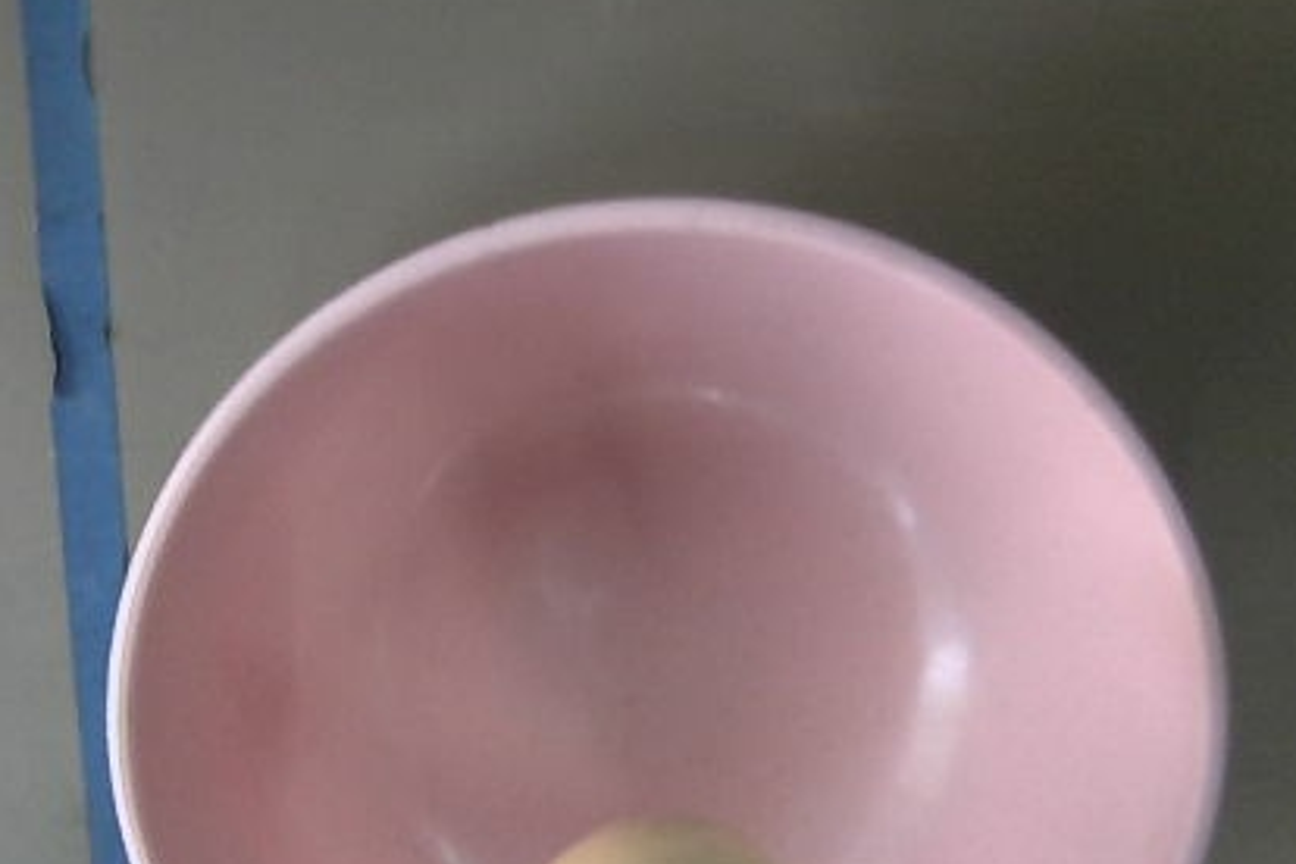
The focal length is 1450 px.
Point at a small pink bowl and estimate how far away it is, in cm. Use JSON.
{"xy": [637, 505], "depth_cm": 21.5}
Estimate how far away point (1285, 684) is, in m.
0.227
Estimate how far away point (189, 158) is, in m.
0.211
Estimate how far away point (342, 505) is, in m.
0.196
